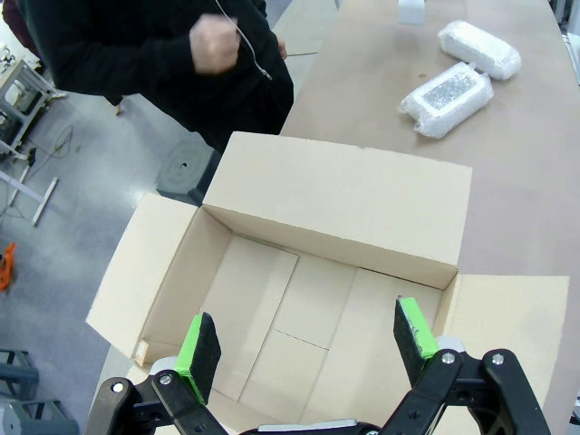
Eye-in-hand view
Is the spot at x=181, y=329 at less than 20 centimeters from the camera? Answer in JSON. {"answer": false}
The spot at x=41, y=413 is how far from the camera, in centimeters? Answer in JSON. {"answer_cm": 148.5}
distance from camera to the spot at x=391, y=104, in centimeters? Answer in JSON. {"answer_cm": 55.5}
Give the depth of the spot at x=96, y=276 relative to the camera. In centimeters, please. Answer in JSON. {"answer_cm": 183.4}
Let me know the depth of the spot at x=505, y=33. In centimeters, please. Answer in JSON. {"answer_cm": 54.7}
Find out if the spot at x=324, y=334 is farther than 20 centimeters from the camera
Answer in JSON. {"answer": true}
